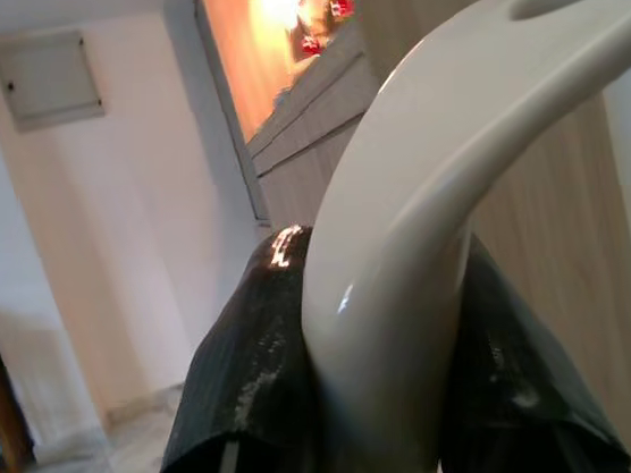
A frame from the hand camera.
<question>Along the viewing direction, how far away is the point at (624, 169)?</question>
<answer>0.856 m</answer>
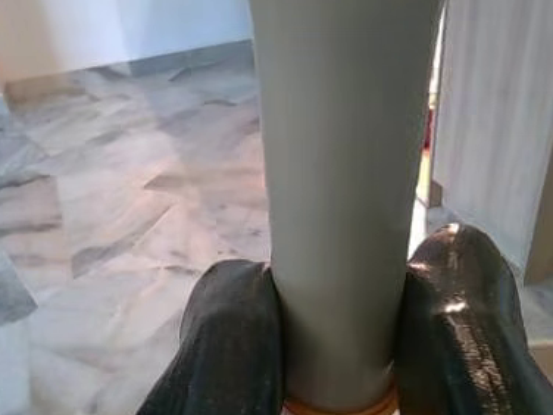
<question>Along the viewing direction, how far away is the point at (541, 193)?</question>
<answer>1.178 m</answer>
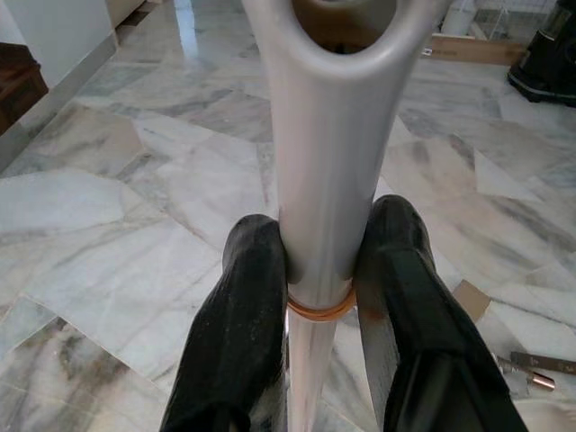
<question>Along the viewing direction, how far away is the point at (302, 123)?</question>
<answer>0.062 m</answer>
